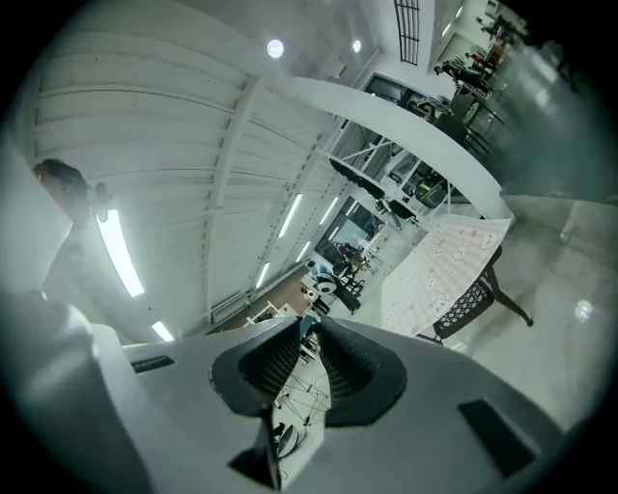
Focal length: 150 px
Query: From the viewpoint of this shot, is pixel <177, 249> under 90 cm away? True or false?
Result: False.
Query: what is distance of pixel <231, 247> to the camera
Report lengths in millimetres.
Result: Roughly 2850 mm from the viewpoint.
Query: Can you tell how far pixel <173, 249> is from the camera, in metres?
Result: Somewhere near 1.720 m.
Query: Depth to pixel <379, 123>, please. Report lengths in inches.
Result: 39.5 in from the camera.
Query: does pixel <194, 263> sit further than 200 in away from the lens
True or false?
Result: False.
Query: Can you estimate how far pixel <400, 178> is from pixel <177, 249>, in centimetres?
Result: My estimate is 308.0 cm.
